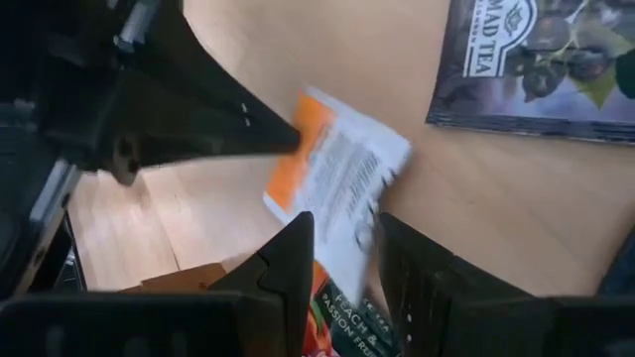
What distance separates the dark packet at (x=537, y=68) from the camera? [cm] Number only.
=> 9.2
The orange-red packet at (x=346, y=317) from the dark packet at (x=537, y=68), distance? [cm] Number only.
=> 11.5
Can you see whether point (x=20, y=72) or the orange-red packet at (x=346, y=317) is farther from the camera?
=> orange-red packet at (x=346, y=317)
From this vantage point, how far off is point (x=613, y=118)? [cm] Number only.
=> 8.1
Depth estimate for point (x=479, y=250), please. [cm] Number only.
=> 10.6
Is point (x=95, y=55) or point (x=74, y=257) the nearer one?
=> point (x=95, y=55)
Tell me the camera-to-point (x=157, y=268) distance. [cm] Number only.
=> 27.4
